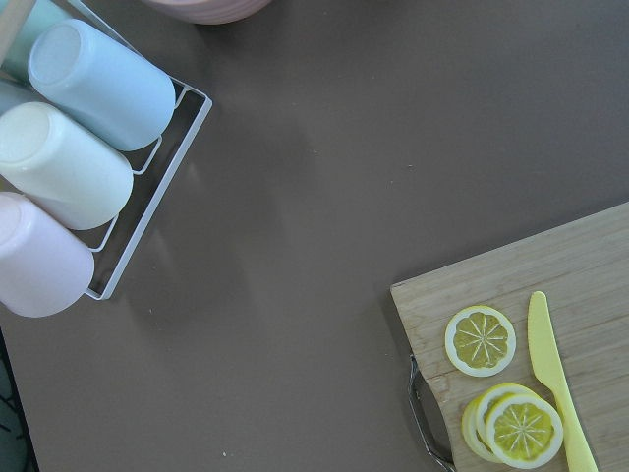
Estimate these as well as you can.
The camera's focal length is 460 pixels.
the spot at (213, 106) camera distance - 460 mm
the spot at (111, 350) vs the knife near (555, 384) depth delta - 84 mm
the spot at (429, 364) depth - 390 mm
